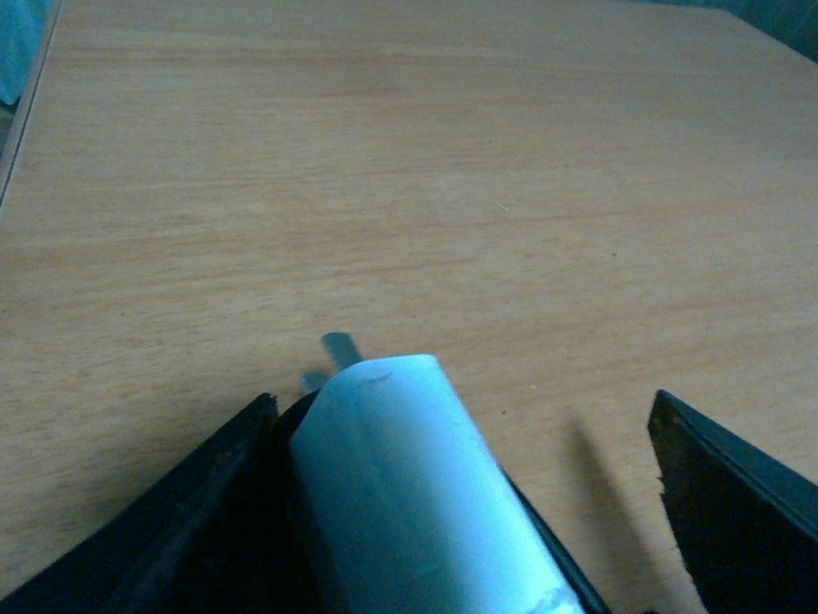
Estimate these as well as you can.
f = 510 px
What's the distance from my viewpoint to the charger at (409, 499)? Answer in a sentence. The distance from the camera to the charger at (409, 499) is 70 mm.
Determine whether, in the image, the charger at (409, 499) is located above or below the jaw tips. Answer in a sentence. In the image, the charger at (409, 499) is below the jaw tips.
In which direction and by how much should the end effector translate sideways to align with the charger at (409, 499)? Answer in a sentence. The sideways correction needed to align the end effector with the charger at (409, 499) is 9 mm left.
